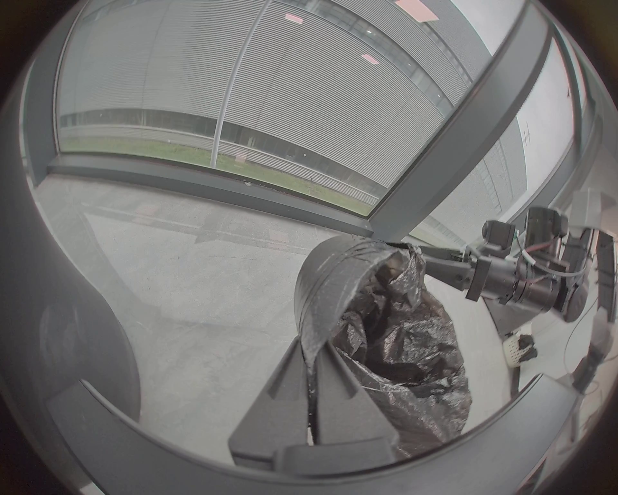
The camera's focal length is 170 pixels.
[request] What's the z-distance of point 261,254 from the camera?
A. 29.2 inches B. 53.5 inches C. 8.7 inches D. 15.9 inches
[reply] D.
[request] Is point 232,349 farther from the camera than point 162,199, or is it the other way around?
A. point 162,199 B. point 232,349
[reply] A.
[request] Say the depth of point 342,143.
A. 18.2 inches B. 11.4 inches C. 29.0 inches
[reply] A.
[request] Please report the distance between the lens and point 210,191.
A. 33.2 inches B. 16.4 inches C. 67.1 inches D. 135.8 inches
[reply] B.
